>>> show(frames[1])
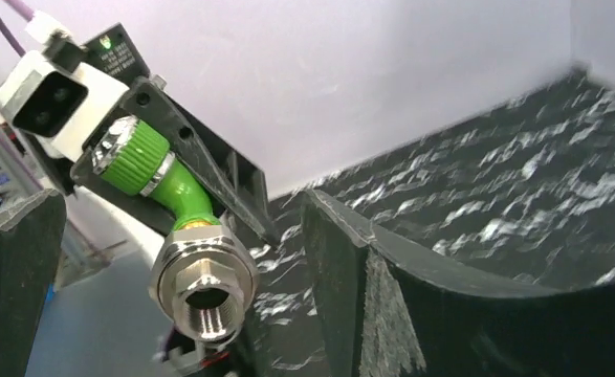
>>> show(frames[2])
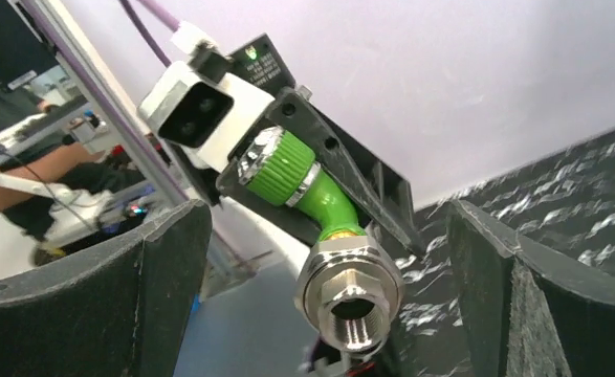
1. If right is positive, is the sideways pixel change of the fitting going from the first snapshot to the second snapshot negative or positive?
positive
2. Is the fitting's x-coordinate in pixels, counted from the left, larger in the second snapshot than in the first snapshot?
yes
